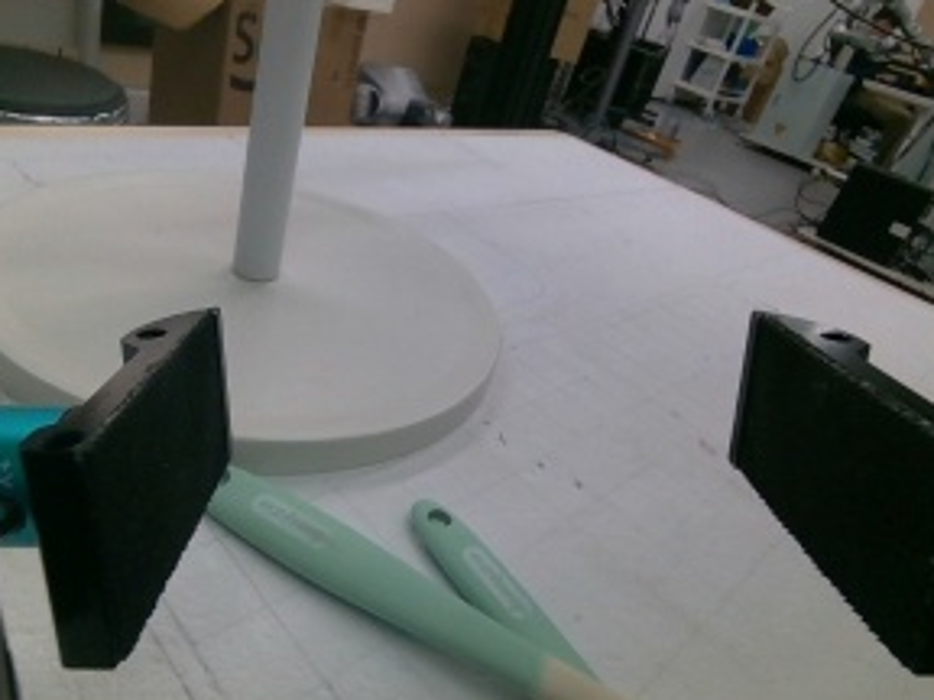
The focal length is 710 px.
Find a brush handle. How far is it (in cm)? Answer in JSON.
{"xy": [264, 513], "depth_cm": 18.6}
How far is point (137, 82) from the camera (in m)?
2.42
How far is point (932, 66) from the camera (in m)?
3.44
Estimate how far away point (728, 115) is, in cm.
436.5
